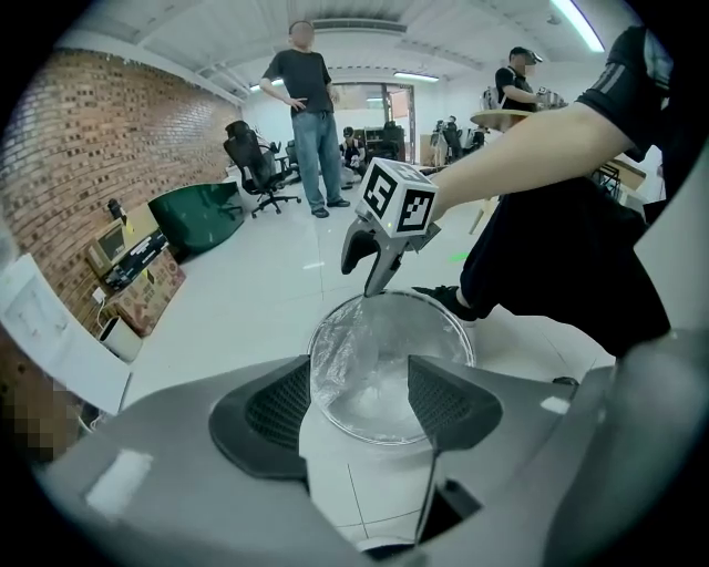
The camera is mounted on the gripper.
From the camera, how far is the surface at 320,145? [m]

1.285 meters.

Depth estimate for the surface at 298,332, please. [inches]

23.9 inches.

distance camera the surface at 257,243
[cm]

128.3 centimeters.

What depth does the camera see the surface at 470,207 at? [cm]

145.9 centimeters.

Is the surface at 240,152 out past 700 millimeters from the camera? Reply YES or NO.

YES.

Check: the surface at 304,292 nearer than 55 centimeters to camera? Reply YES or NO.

NO.

